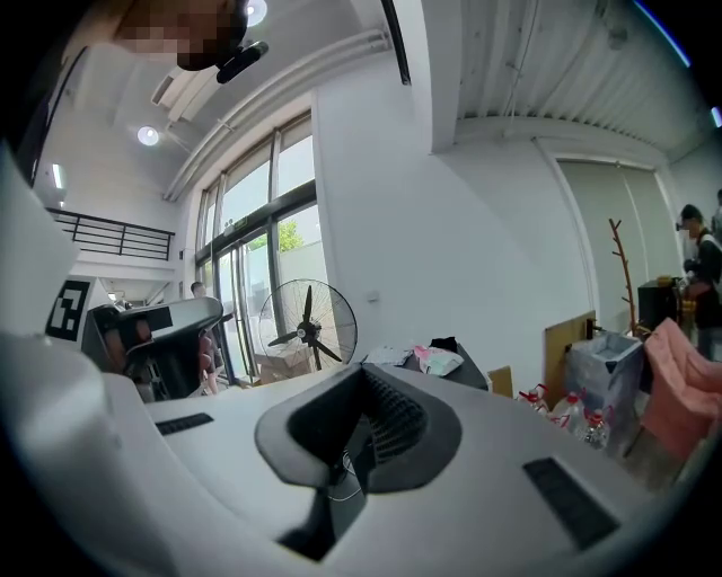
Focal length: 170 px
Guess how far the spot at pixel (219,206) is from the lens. About 354 centimetres
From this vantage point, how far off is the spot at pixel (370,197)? About 175 centimetres
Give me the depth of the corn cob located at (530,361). I don't see a corn cob.
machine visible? Yes
